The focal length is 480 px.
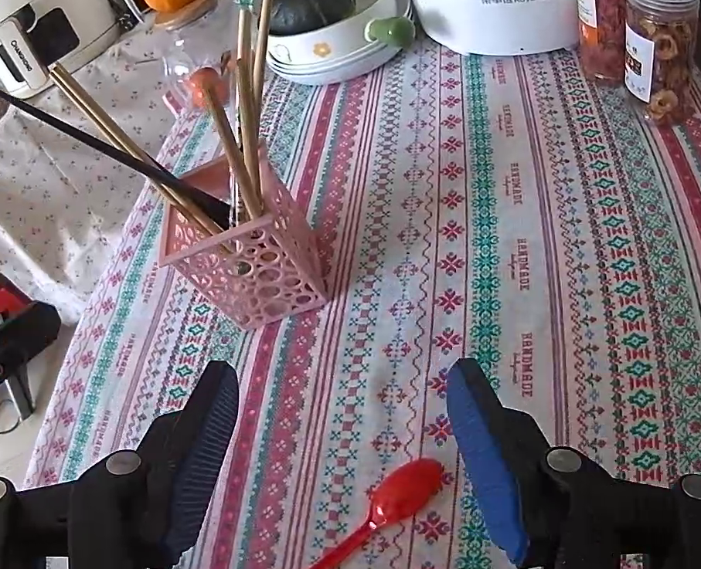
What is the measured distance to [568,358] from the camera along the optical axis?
10.06 inches

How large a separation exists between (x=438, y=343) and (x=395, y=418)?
5.3 centimetres

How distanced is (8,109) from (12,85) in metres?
0.058

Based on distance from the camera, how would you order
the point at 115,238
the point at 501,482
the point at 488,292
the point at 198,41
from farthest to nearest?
1. the point at 115,238
2. the point at 198,41
3. the point at 488,292
4. the point at 501,482

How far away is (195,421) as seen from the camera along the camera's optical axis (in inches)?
3.70

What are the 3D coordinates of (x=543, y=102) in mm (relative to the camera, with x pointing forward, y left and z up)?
(365, -168, 154)

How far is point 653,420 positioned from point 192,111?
1.861 ft

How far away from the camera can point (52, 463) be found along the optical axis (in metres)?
0.329

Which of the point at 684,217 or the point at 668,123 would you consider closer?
the point at 684,217

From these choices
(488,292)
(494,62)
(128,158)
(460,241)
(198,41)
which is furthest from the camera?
(198,41)

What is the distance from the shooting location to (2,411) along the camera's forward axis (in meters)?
0.833

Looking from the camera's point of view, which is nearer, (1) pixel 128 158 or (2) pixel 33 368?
(1) pixel 128 158

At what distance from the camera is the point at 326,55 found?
16.75 inches

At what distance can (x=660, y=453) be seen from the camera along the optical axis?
205mm

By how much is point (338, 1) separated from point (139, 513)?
18.71 inches

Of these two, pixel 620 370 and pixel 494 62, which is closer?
pixel 620 370

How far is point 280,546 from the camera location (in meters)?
0.250

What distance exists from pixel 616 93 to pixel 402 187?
0.698 feet

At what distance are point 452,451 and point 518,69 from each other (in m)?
0.343

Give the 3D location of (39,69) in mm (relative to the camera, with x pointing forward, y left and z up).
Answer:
(510, 434, 292)

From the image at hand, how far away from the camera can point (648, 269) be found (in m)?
0.262

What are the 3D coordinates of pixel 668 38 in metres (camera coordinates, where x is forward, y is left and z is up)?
(0.247, -0.227, 0.168)

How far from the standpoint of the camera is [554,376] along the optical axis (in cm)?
25.3
